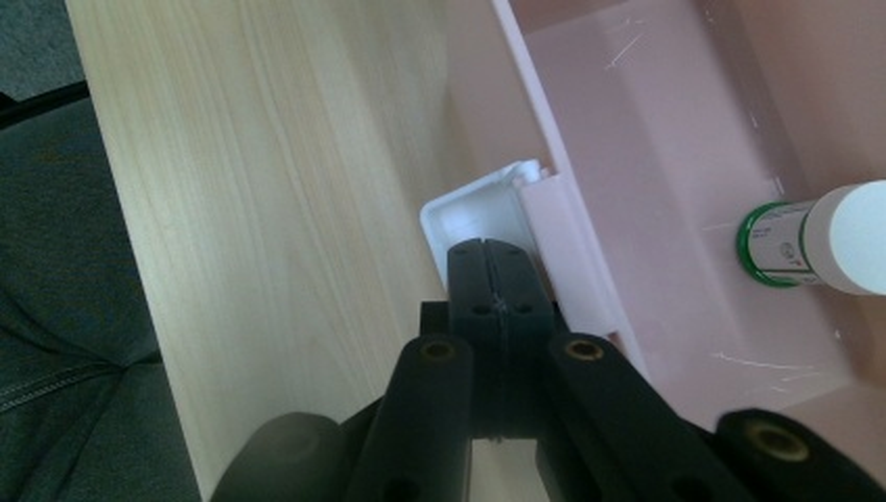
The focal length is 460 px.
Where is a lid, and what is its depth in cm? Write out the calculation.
Position in the image: (845, 235)
Opposite edges: (845, 187), (845, 291)
Size in the image = 291 - 187 = 104 px
Real size ≈ 3.7 cm
Depth = focal length · real size / size in the image = 460 · 3.7 / 104 = 16.4 cm
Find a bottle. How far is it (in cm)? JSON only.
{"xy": [809, 243], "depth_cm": 16.4}
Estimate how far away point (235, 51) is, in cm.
22.1
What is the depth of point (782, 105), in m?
0.21
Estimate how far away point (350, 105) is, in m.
0.22
